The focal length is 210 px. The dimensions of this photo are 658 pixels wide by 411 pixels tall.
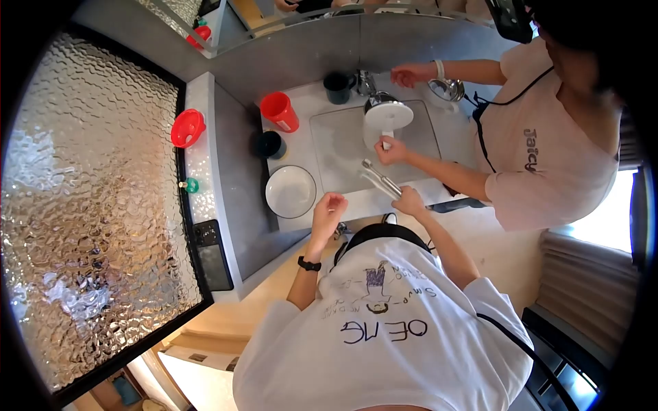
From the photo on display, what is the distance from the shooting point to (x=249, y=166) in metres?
0.691

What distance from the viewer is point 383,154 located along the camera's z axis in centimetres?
57.1

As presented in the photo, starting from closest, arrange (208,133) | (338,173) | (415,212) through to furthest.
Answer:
(208,133) → (415,212) → (338,173)

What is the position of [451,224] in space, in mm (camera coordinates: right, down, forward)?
(1240, 56, 1767)

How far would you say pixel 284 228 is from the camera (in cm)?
74.8

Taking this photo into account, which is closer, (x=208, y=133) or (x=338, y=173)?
(x=208, y=133)

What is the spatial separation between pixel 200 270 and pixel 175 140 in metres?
0.320

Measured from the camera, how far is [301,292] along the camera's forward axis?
18.52 inches

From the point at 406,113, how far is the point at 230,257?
548mm

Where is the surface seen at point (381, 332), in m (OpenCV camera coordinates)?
(0.076, 0.146, 0.236)

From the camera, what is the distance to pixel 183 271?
1.258 feet

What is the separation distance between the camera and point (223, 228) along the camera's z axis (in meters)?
0.442

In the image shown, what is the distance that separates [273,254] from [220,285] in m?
0.336

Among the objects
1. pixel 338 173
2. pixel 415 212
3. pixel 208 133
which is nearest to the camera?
pixel 208 133

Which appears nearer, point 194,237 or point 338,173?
point 194,237

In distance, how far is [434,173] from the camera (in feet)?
1.802

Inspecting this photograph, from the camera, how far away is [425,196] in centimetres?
64.1

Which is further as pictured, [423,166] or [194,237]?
[423,166]

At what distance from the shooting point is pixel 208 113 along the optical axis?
424 millimetres

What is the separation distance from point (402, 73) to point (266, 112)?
16.88 inches

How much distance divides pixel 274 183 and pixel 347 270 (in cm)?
41.0

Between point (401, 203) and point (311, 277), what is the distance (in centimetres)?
32.2

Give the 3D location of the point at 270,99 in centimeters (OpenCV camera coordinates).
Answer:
(-14.8, -33.7, 51.6)
